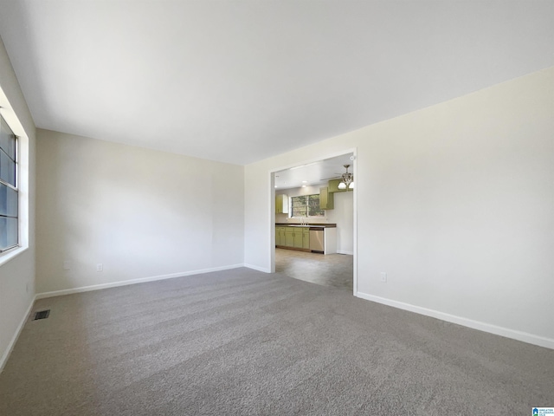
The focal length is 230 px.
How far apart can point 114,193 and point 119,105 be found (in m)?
1.89

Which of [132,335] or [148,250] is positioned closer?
[132,335]

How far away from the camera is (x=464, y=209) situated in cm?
258

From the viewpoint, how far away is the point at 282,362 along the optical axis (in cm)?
188

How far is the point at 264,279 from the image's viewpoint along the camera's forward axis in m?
4.53

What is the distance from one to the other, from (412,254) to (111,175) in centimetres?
490

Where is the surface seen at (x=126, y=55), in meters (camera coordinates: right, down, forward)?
(-1.26, -1.27, 1.96)

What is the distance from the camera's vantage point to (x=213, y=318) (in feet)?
9.04

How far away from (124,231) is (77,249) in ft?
2.22

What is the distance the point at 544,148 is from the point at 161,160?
5361mm

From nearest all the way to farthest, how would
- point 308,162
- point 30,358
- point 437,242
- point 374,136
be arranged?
point 30,358
point 437,242
point 374,136
point 308,162

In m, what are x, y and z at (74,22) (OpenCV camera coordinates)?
(-1.41, -1.29, 1.63)

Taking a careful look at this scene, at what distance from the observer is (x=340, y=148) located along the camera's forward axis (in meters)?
3.80

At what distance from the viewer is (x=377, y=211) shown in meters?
3.32

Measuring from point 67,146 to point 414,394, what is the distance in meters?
5.28

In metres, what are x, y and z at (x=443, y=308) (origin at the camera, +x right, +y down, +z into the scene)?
(1.93, 1.17, 2.71)

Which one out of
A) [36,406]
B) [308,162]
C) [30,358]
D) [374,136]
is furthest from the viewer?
[308,162]

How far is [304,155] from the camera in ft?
14.6

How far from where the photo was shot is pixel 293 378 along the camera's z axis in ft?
5.56

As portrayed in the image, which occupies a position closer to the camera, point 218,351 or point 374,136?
point 218,351

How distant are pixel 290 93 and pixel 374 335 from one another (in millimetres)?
2658

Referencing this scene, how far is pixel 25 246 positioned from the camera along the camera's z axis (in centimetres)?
280

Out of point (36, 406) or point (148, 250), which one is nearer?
point (36, 406)
